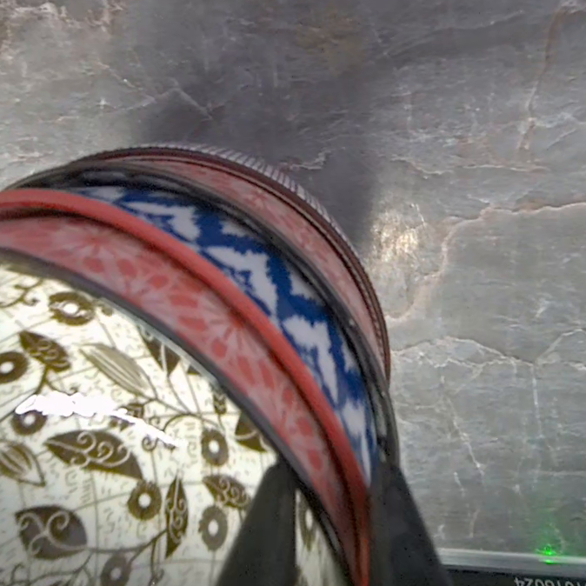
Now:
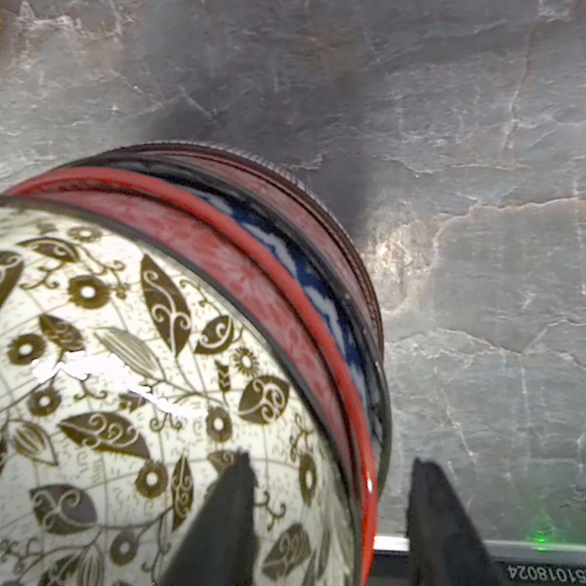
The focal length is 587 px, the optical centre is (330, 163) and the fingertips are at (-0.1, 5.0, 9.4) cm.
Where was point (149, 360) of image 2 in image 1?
[139, 378]
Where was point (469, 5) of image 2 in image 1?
out of view
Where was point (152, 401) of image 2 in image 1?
[142, 421]
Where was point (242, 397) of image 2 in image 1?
[238, 421]
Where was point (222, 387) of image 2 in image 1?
[217, 409]
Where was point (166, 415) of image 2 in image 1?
[158, 435]
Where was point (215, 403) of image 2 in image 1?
[210, 425]
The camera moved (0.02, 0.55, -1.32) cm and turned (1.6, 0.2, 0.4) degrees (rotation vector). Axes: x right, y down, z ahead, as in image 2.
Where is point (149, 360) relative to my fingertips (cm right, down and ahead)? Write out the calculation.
In image 1: (139, 378)
Lens distortion: small
With the camera's turn undone = (139, 378) rotated by (-1.6, -0.2, -0.4) degrees = (136, 398)
Shift in y = 398 − 360 = 38 px
Pixels from centre = 398 − 163 = 235 px
Depth = (focal length × move down − pixels from centre × move ahead) ÷ shift = (587 × 0.55 − 235 × (-1.32)) ÷ 38 = (322.85 − (-310.2)) ÷ 38 = 633.05 ÷ 38 = 16.7 cm
Right of the camera ≈ -5.2 cm
Down from the camera ≈ 5.3 cm
Offset = (right, down, depth) − fingertips = (-5.2, 5.3, 16.7) − (-0.1, 5.0, 9.4) = (-5.1, 0.3, 7.3) cm
Between the fingers? no
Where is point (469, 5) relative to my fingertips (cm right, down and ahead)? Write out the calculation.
In image 1: out of view, so can't triangulate
Depth ≈ 19.3 cm
Right of the camera ≈ 4.6 cm
Down from the camera ≈ -4.9 cm
Offset = (right, down, depth) − fingertips = (4.6, -4.9, 19.3) − (-0.1, 5.0, 9.4) = (4.7, -9.9, 9.9) cm
Between the fingers? no
